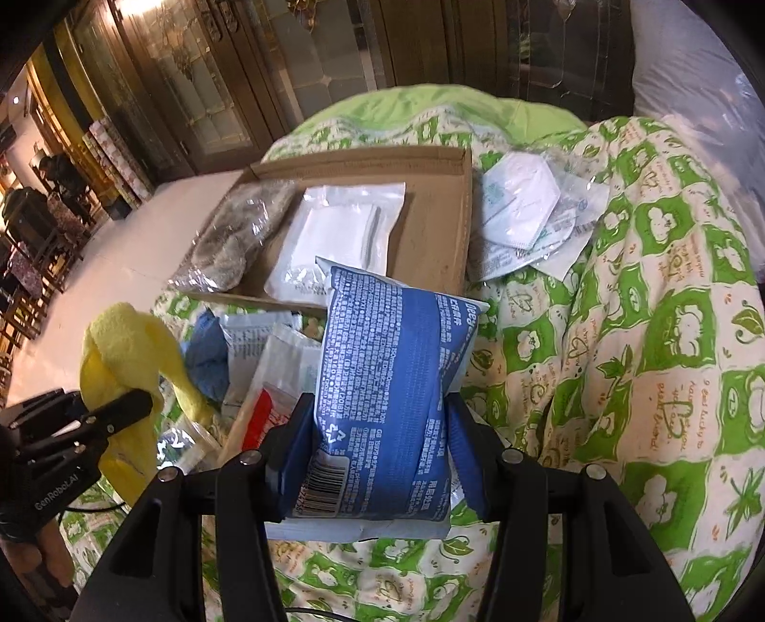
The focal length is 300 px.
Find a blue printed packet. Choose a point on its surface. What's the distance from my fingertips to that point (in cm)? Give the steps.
Where the fingertips would meet: at (383, 402), depth ≈ 12.9 cm
Blue printed packet: at (387, 382), depth ≈ 10.1 cm
Ahead = object depth - fingertip depth = 10.1 - 12.9 = -2.8 cm
Right of the fingertips ≈ 0.1 cm
Down from the fingertips ≈ -1.5 cm
Straight-line distance = sqrt(ahead^2 + right^2 + down^2) = sqrt((-2.8)^2 + 0.1^2 + (-1.5)^2) = 3.2 cm
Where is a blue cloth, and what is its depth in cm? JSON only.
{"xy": [205, 353], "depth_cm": 21.0}
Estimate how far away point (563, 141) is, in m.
0.226
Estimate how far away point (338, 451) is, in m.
0.096
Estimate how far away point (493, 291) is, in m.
0.242
